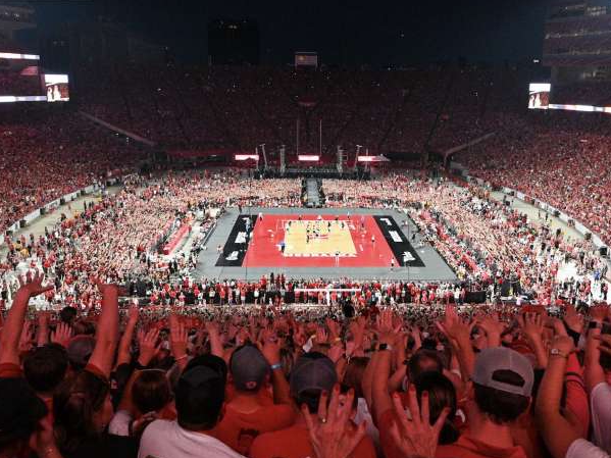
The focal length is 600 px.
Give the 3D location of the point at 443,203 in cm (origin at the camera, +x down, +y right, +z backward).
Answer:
(-198, 1065, -4604)

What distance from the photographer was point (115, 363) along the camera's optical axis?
21.6ft

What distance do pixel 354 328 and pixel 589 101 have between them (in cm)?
6418

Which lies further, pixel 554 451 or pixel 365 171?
pixel 365 171

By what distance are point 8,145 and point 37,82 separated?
15.0 m

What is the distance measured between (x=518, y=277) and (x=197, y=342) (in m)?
21.3

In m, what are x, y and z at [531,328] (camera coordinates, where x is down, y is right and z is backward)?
(0.73, 1.65, -4.28)

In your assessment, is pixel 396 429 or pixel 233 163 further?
pixel 233 163

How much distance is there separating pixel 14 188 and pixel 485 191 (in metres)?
36.4

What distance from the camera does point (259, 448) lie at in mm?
3163

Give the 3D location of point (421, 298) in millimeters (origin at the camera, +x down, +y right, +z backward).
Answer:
(2967, 4978, -25432)

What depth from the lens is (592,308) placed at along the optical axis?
7314mm

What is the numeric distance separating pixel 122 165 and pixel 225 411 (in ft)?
193

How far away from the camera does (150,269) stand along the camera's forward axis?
1176 inches

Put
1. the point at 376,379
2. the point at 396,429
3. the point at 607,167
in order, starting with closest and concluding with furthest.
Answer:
the point at 396,429, the point at 376,379, the point at 607,167

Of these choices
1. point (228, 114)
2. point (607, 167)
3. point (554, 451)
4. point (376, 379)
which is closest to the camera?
point (554, 451)

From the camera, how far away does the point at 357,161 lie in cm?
6624

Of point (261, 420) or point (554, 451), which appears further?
point (261, 420)

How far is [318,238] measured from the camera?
38.9 meters

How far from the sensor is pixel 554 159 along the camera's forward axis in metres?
54.4

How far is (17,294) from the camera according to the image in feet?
15.0

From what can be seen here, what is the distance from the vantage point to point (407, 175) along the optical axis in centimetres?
6076

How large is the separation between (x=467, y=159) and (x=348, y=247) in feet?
107
